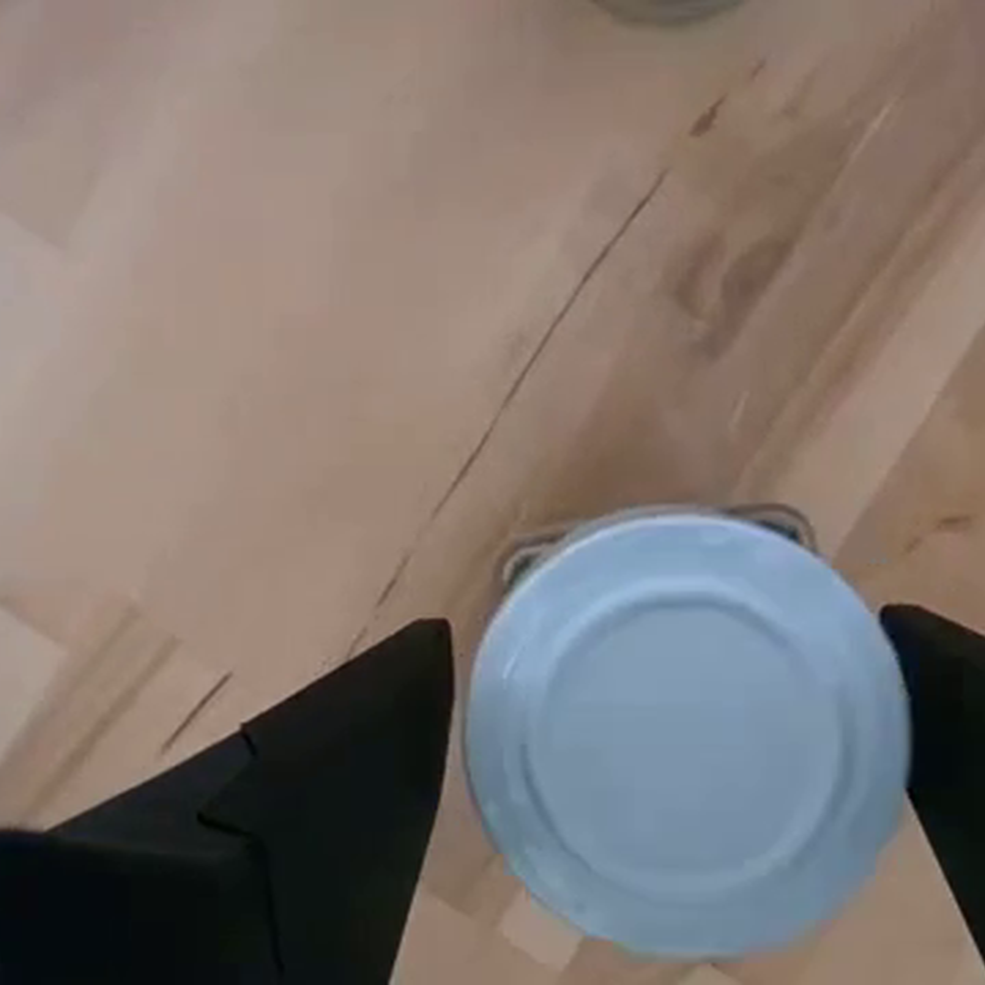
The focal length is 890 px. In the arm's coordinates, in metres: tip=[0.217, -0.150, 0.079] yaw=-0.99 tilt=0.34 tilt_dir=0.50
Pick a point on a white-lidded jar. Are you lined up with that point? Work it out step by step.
White-lidded jar: at (685, 718)
Spot straight below the gripper: (659, 654)
Offset right in the picture: about 0.001 m
Offset up in the picture: about -0.003 m
Picture right, in the arm's axes = (cos(yaw), sin(yaw)) = (cos(-0.99), sin(-0.99)) = (0.549, -0.836)
Picture up, in the arm's axes = (-sin(yaw), cos(yaw)) = (0.836, 0.549)
Move = offset right * picture right + offset up * picture up = 0.001 * (0.549, -0.836) + (-0.003) * (0.836, 0.549) = (-0.002, -0.002) m
Goal = tip + move = (0.217, -0.150) + (-0.002, -0.002) = (0.215, -0.152) m
Length of the move = sqrt((-0.002)^2 + (-0.002)^2) = 0.003 m
Lined up (within 0.02 m)? 0.003 < 0.02, so yes
